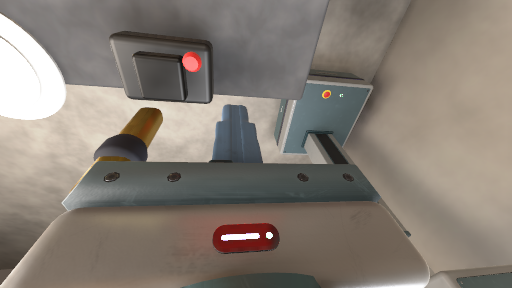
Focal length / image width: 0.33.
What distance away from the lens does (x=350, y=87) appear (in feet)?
3.292

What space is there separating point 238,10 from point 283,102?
93.4 cm

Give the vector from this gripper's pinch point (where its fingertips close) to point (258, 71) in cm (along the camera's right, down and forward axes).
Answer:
(2.3, -10.9, 18.1)

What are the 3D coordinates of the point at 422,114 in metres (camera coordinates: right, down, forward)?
(0.846, -0.150, 0.938)

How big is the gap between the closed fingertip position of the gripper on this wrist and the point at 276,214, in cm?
11.5

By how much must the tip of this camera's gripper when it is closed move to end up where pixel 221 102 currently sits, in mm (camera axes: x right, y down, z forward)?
(-214, -255, 1086)

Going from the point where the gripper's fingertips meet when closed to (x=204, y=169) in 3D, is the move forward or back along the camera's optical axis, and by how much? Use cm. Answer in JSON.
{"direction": "back", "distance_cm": 8.8}

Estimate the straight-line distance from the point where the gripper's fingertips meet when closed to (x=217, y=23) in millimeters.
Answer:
213

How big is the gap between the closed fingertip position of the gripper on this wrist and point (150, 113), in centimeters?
10.6

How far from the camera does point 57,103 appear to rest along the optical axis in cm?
32.9

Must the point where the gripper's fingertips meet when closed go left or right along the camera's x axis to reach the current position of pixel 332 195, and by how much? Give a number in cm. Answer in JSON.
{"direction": "right", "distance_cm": 4.8}

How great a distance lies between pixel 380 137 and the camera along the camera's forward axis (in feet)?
3.901

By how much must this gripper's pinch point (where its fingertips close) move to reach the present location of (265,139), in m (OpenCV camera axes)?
(0.095, -0.011, 1.316)

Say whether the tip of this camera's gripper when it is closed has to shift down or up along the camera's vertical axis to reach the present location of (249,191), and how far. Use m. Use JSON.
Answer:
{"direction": "down", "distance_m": 0.043}

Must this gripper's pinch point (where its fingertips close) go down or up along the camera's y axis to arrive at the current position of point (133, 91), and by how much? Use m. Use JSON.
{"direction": "up", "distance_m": 0.053}

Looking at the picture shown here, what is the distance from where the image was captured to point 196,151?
1473mm

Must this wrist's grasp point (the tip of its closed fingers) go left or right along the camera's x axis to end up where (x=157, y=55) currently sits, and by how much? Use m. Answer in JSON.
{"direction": "left", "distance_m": 0.105}

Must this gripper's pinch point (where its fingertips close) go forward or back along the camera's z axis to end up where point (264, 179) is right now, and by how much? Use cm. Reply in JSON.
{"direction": "back", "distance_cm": 8.8}

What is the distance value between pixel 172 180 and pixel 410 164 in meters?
1.267

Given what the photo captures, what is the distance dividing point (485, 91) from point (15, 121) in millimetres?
2454
